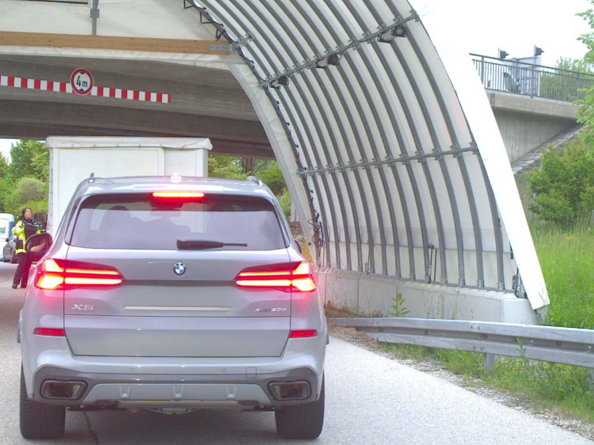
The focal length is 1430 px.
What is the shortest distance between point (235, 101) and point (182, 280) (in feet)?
112

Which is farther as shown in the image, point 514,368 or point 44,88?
point 44,88

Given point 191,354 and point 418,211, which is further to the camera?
point 418,211

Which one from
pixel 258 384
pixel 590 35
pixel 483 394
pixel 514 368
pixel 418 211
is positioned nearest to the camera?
pixel 258 384

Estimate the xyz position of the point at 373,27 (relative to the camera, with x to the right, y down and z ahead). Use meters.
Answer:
(1.05, -2.65, 19.58)

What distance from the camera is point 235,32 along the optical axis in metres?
26.4

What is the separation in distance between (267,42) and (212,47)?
157 cm

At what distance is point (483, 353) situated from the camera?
1409cm

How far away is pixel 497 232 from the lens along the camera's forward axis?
60.6 ft

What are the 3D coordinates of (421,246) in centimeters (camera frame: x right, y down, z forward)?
(185, 36, 2130)

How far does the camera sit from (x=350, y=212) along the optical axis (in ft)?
82.8

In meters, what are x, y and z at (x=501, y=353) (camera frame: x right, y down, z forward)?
(1.93, 1.23, 13.59)

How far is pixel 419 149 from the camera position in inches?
806

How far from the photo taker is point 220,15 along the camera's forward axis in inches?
1037

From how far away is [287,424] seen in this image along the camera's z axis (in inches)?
377

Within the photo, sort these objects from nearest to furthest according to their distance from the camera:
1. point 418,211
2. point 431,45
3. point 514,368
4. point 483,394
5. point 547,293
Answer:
1. point 483,394
2. point 514,368
3. point 547,293
4. point 431,45
5. point 418,211

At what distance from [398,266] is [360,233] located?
6.95 feet

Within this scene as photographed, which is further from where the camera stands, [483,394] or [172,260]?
[483,394]

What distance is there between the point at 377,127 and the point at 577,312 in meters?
6.15

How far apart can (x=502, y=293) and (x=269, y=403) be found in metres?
9.52

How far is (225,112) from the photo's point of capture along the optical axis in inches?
1692

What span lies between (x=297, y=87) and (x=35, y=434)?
16.6m

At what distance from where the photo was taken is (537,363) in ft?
39.3
